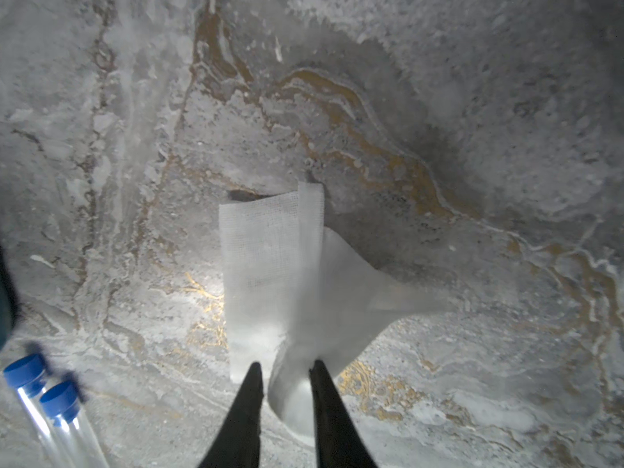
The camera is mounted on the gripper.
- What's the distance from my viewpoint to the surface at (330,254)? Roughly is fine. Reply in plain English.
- Approximately 117 millimeters.
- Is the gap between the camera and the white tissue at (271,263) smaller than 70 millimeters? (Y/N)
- N
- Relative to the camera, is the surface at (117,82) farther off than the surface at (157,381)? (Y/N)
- N
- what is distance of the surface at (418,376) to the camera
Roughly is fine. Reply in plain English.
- I'd say 134 millimeters.
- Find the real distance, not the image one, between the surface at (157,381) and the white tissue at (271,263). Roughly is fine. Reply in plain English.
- About 102 millimeters.
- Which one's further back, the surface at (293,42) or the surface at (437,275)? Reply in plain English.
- The surface at (437,275) is farther.
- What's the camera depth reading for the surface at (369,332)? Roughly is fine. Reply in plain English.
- Maybe 126 millimeters.
